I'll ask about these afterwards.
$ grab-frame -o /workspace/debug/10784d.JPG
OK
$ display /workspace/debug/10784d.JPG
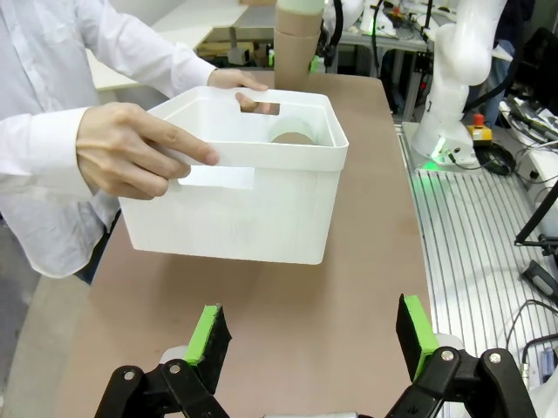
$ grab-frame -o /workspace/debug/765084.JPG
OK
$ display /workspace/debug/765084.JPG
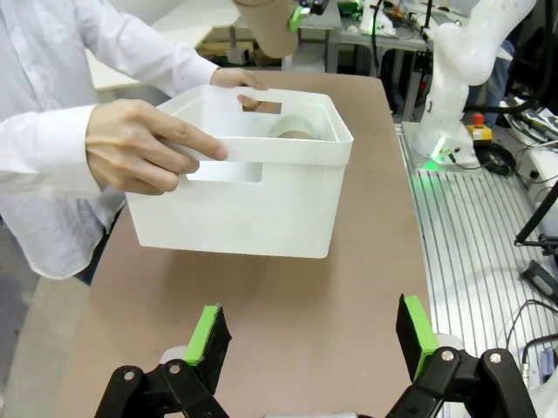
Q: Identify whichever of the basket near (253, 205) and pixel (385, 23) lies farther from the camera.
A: Pixel (385, 23).
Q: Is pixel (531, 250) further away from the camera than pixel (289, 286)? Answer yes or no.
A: Yes.
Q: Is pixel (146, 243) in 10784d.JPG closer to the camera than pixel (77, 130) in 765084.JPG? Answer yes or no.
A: No.
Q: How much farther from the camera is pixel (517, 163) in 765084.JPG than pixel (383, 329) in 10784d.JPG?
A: 44.3cm.
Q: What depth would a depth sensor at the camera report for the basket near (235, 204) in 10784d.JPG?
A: 33.7cm.
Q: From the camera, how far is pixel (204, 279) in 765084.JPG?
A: 52.1cm.
